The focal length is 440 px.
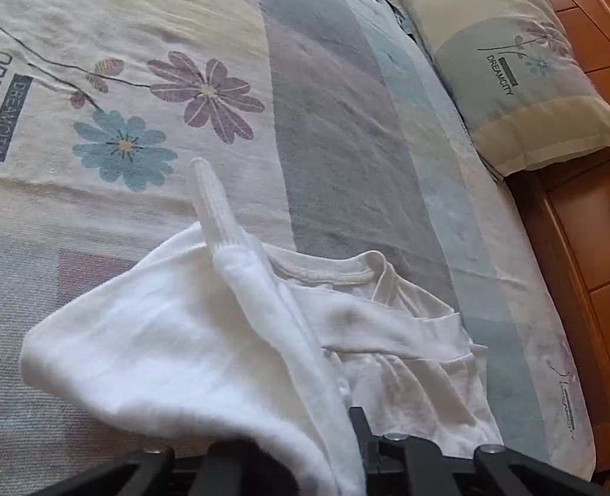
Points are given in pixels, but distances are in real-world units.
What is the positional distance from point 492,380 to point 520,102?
0.614m

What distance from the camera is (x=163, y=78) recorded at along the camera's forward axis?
318mm

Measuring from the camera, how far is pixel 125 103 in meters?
0.280

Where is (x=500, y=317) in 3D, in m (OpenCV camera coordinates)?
(0.268, 0.089, 0.558)

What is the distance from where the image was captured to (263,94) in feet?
1.310

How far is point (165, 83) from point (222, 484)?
0.314 metres

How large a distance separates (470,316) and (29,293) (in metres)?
0.452

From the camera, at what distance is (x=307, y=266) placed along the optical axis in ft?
1.057

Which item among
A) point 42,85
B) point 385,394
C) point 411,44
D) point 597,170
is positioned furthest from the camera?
point 411,44

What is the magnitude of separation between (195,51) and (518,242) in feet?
2.245

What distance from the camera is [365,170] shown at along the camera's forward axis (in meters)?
0.463

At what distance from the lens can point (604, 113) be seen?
2.424 feet

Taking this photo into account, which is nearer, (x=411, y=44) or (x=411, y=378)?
(x=411, y=378)

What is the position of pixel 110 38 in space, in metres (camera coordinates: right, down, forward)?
(-0.152, -0.169, 0.297)

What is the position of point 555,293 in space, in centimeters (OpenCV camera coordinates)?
(53.9, 8.3, 83.9)

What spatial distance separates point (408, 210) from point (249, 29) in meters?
0.273

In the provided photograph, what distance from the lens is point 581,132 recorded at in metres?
0.764

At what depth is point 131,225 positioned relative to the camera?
0.241m

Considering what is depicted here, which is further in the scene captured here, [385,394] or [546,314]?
[546,314]

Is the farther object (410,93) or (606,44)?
(606,44)

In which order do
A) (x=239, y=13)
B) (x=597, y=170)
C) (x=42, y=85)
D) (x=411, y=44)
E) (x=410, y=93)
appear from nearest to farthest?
(x=42, y=85) < (x=239, y=13) < (x=410, y=93) < (x=597, y=170) < (x=411, y=44)

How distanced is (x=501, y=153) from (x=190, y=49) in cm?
70.8

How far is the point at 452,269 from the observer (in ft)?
1.672
